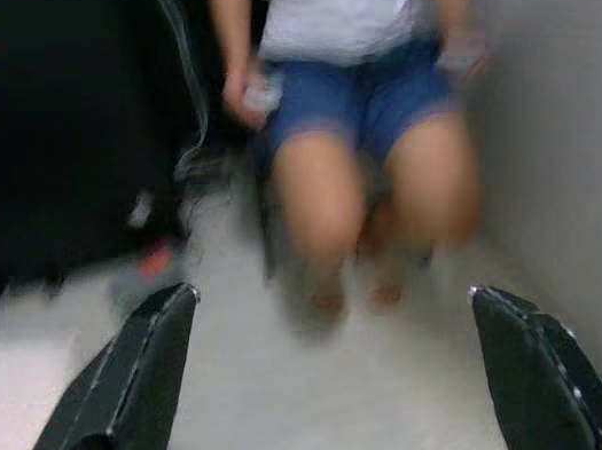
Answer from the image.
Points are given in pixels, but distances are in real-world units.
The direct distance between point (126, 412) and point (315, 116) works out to 79 centimeters.
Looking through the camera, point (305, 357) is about 100 centimeters away.
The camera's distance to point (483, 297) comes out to 11 centimeters.
